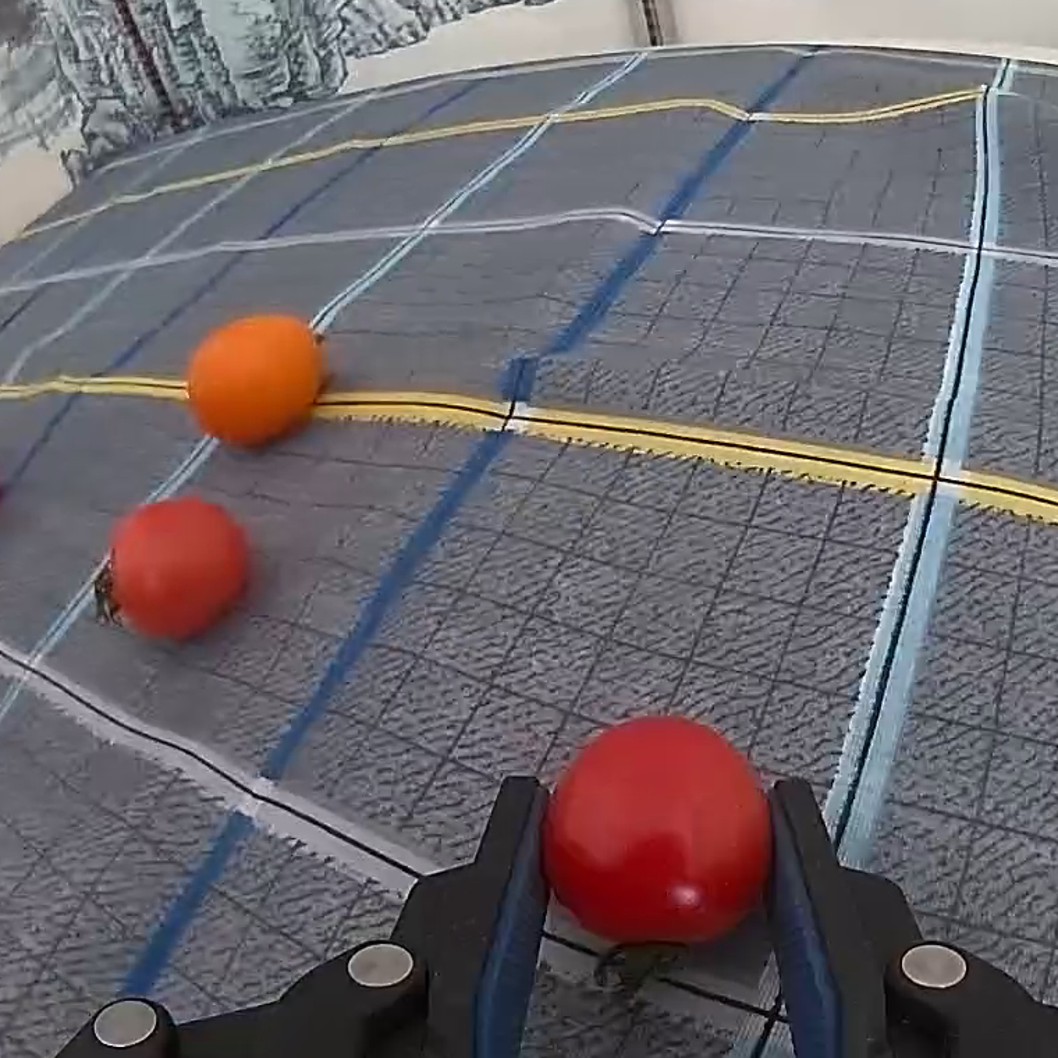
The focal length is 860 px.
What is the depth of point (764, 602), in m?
0.158
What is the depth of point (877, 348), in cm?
20.3
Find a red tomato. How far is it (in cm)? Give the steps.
Location: (659, 819)
Opposite edges: (545, 829), (769, 829)
Span in the image = 769 - 545 = 224 px
Physical span: about 2.9 cm
Distance = focal length * physical span / span in the image = 860 * 2.9 / 224 = 11.1 cm
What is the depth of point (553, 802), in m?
0.112
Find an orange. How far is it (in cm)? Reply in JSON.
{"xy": [256, 373], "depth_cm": 20.9}
